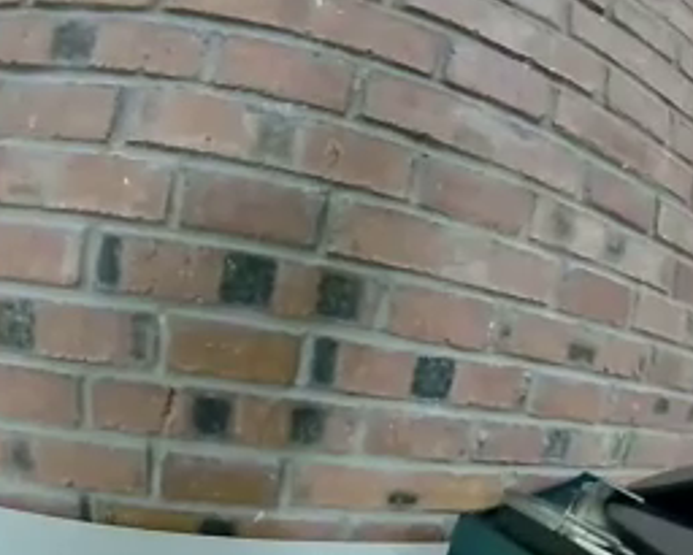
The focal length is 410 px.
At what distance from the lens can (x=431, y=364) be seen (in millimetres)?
371

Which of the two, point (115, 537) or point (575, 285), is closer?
point (115, 537)

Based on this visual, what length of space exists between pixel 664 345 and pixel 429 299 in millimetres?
345

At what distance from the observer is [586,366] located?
1.342ft

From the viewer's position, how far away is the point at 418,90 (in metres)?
0.364

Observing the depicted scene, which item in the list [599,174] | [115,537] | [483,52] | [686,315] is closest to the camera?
[115,537]

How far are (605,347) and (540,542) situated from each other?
0.270m

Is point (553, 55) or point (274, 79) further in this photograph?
point (553, 55)

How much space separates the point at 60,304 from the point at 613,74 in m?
0.594

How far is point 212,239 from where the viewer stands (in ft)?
1.093

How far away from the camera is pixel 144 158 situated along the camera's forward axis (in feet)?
1.055

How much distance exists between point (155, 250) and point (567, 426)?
0.455m

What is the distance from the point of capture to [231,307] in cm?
33.6

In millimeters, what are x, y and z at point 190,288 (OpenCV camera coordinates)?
(-126, 6, 330)

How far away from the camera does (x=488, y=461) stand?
1.265 feet

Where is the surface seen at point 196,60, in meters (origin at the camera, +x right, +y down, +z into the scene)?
(-0.122, -0.180, 0.328)

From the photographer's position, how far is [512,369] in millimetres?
389

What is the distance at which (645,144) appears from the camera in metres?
0.421

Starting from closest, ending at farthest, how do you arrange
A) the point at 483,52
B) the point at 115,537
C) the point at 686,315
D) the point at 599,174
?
1. the point at 115,537
2. the point at 483,52
3. the point at 599,174
4. the point at 686,315

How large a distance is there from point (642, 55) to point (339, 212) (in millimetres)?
428

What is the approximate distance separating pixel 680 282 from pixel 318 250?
1.512 ft

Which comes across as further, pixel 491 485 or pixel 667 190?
pixel 667 190

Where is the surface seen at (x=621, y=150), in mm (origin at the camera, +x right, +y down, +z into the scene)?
(302, -159, 412)
